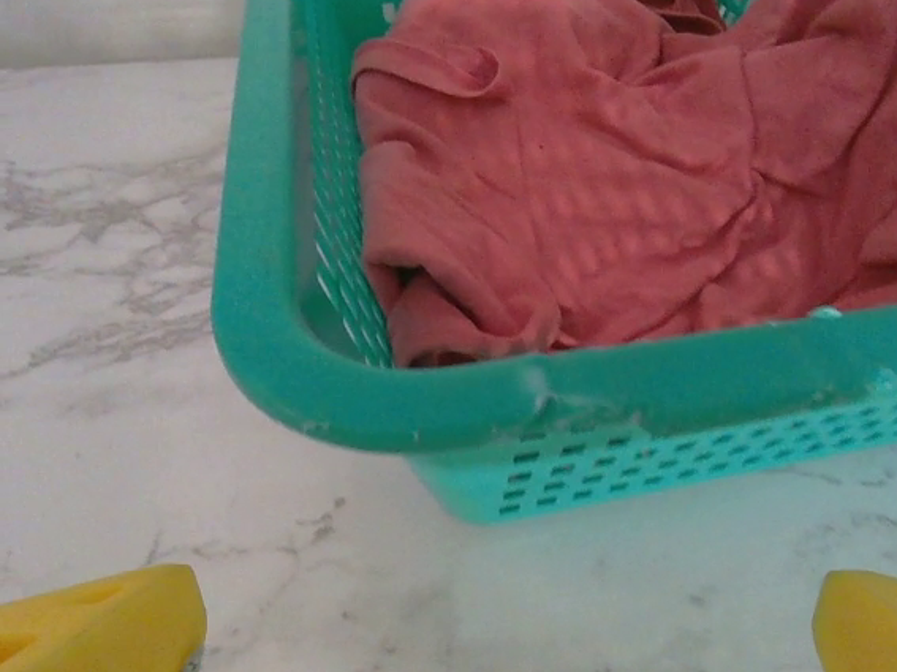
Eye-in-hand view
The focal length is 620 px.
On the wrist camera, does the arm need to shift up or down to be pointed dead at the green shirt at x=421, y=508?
no green shirt visible
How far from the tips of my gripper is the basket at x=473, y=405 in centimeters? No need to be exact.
3 centimetres
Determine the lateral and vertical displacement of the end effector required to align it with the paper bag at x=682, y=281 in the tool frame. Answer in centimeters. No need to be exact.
not in frame
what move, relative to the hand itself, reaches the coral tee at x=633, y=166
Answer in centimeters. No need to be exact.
right: 5 centimetres, up: 4 centimetres and forward: 21 centimetres
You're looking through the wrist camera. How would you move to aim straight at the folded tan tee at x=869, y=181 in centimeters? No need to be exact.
no folded tan tee in this image
